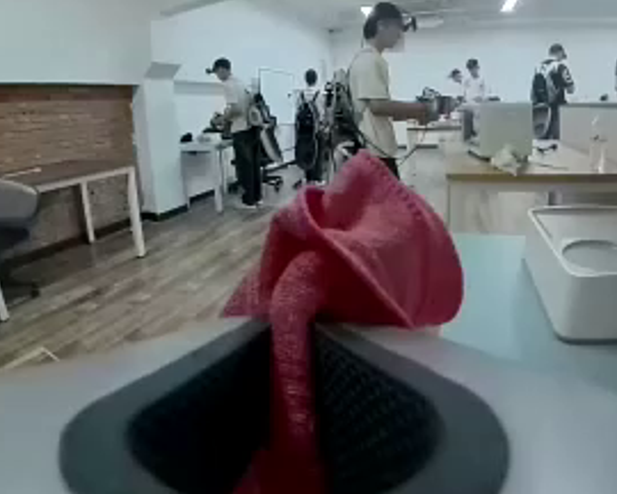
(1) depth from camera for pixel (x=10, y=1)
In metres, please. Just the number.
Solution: 1.588
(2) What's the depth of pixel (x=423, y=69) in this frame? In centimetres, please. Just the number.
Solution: 465.7
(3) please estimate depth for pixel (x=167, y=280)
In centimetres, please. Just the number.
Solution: 226.1
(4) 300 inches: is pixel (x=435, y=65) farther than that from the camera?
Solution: Nope
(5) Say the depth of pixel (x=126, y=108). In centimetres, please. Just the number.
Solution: 294.4
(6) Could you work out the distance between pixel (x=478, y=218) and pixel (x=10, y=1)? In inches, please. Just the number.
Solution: 166.3
